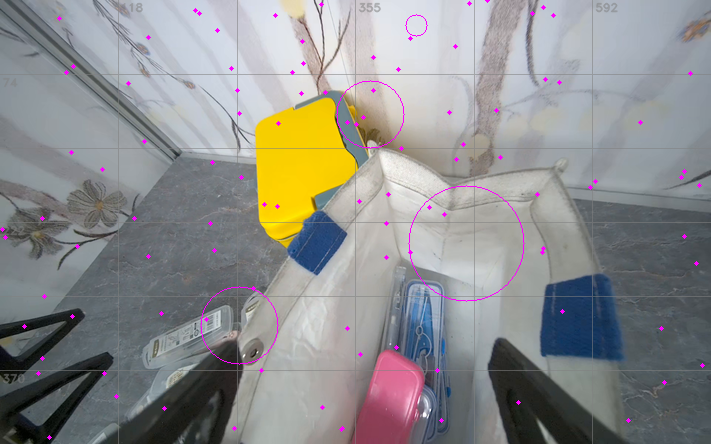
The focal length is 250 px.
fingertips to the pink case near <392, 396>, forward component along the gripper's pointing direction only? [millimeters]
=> 86
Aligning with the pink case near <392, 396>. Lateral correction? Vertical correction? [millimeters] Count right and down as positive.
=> [+31, +174]
